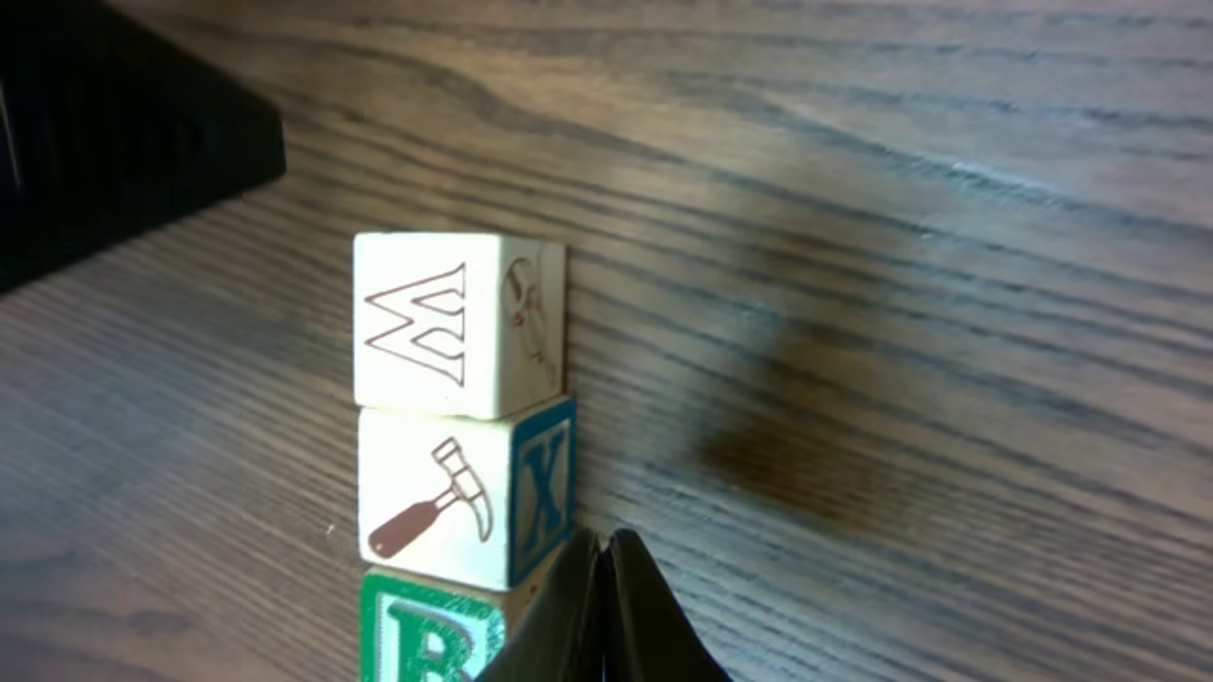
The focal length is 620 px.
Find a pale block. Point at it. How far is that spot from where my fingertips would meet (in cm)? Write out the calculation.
Where the fingertips would meet: at (599, 564), depth ≈ 9.5 cm
Pale block: at (457, 292), depth ≈ 10.0 cm
Ahead = object depth - fingertip depth = 10.0 - 9.5 = 0.5 cm
Right of the fingertips ≈ -2.3 cm
Down from the fingertips ≈ -4.2 cm
Total distance = √(ahead² + right² + down²) = √(0.5² + (-2.3)² + (-4.2)²) = 4.8 cm
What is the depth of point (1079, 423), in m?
0.098
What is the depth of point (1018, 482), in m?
0.102
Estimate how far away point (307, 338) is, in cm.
14.9
